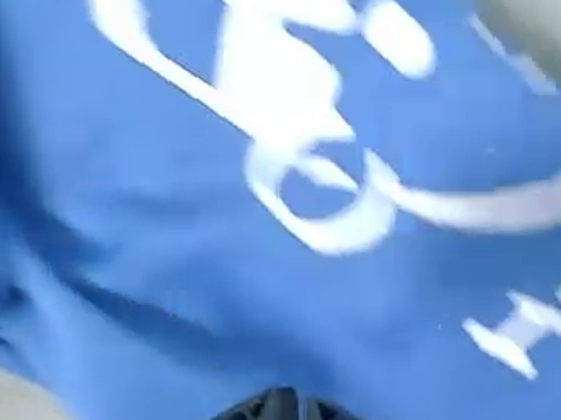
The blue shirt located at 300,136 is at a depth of 7 inches.
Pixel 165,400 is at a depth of 8 inches.
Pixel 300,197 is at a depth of 7 inches.
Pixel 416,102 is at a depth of 7 inches.
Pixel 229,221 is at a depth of 7 inches.
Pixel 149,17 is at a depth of 7 inches.
